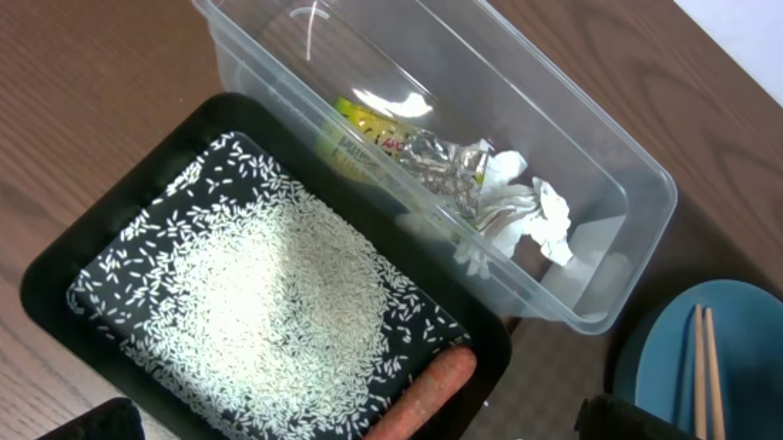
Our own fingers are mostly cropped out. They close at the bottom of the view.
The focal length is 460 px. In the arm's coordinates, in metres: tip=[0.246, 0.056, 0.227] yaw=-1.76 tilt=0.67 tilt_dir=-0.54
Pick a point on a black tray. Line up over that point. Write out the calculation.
Black tray: pixel (50, 274)
Spot straight below the gripper: (264, 360)
Gap right in the image ≈ -0.131 m
Gap up in the image ≈ 0.052 m
Image right, in the arm's axes = (cos(yaw), sin(yaw)) = (cos(-1.76), sin(-1.76)) = (-0.188, -0.982)
Image up, in the arm's axes = (-sin(yaw), cos(yaw)) = (0.982, -0.188)
Move = gap right × image right + gap up × image up = -0.131 × (-0.188, -0.982) + 0.052 × (0.982, -0.188) = (0.076, 0.119) m
New position = tip + move = (0.246, 0.056) + (0.076, 0.119) = (0.322, 0.175) m
Length of the move = √(0.076² + 0.119²) = 0.141 m
Lined up already (within 0.02 m)? 0.141 ≥ 0.02, so no
